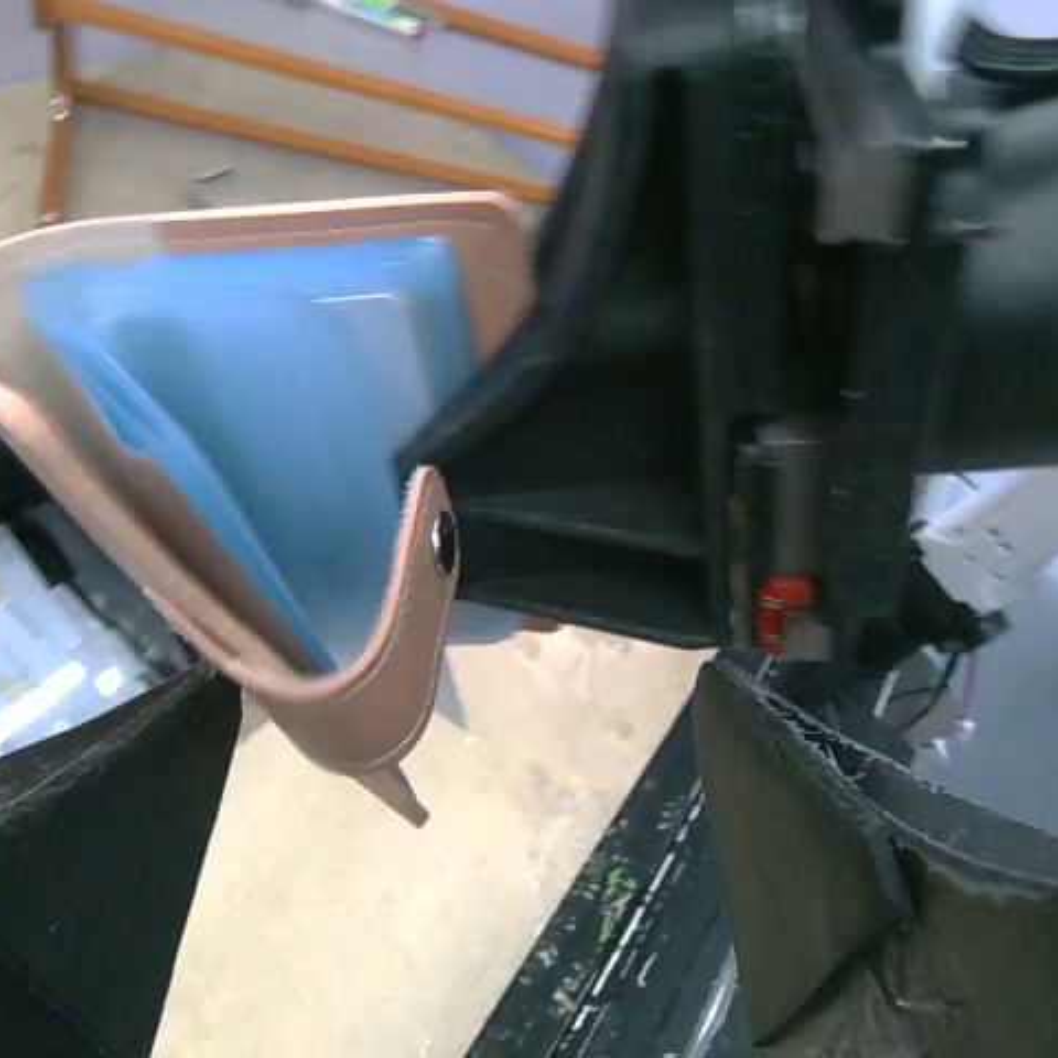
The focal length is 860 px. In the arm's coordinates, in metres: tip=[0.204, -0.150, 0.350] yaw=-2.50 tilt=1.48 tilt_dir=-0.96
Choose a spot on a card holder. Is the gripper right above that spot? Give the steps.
Card holder: at (355, 715)
Spot straight below the gripper: (468, 680)
Offset right in the picture ≈ -0.020 m
Offset up in the picture ≈ -0.013 m
Picture right, in the arm's axes = (cos(yaw), sin(yaw)) = (cos(-2.50), sin(-2.50)) = (-0.801, -0.598)
Picture up, in the arm's axes = (-sin(yaw), cos(yaw)) = (0.598, -0.801)
Move = offset right × picture right + offset up × picture up = -0.020 × (-0.801, -0.598) + (-0.013) × (0.598, -0.801) = (0.008, 0.022) m
New position = tip + move = (0.204, -0.150) + (0.008, 0.022) = (0.212, -0.128) m
Distance to move = √(0.008² + 0.022²) = 0.023 m
Lined up (within 0.02 m)? 0.023 ≥ 0.02, so no
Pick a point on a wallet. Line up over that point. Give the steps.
Wallet: at (208, 380)
Spot straight below the gripper: (468, 680)
Offset right in the picture ≈ -0.052 m
Offset up in the picture ≈ 0.036 m
Picture right, in the arm's axes = (cos(yaw), sin(yaw)) = (cos(-2.50), sin(-2.50)) = (-0.801, -0.598)
Picture up, in the arm's axes = (-sin(yaw), cos(yaw)) = (0.598, -0.801)
Move = offset right × picture right + offset up × picture up = -0.052 × (-0.801, -0.598) + 0.036 × (0.598, -0.801) = (0.063, 0.002) m
New position = tip + move = (0.204, -0.150) + (0.063, 0.002) = (0.267, -0.148) m
Distance to move = √(0.063² + 0.002²) = 0.063 m
Already lined up (within 0.02 m)? 0.063 ≥ 0.02, so no
